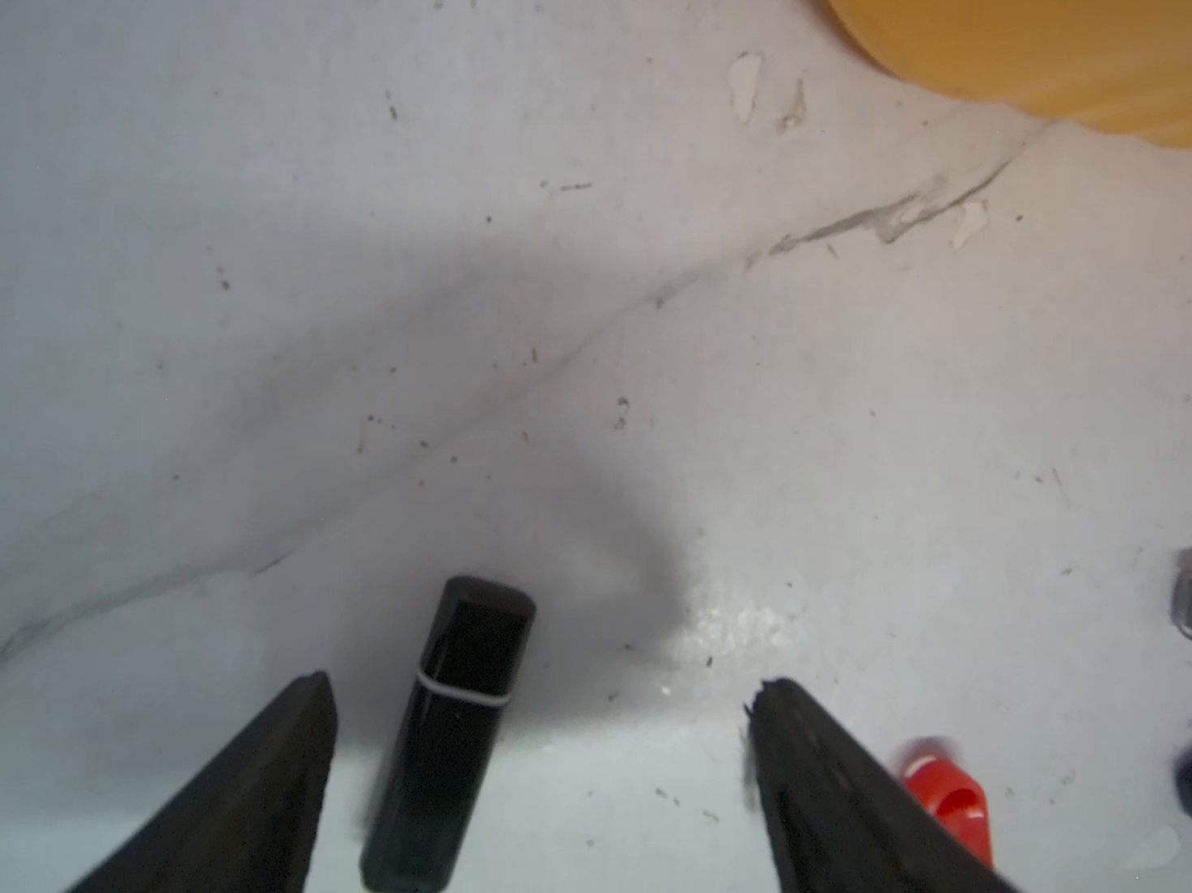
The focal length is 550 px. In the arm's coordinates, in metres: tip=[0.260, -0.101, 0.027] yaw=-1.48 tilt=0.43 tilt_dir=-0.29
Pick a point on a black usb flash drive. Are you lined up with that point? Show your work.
Black usb flash drive: at (451, 730)
Going straight down, the gripper lands at: (543, 667)
Gap right in the image ~ -0.018 m
Gap up in the image ~ -0.005 m
Image right, in the arm's axes = (cos(yaw), sin(yaw)) = (cos(-1.48), sin(-1.48)) = (0.091, -0.996)
Image up, in the arm's axes = (-sin(yaw), cos(yaw)) = (0.996, 0.091)
Move = gap right * image right + gap up * image up = -0.018 * (0.091, -0.996) + (-0.005) * (0.996, 0.091) = (-0.007, 0.017) m
Goal = tip + move = (0.260, -0.101) + (-0.007, 0.017) = (0.253, -0.084) m
Distance to move = sqrt((-0.007)**2 + 0.017**2) = 0.018 m
Lined up (within 0.02 m)? 0.018 < 0.02, so yes
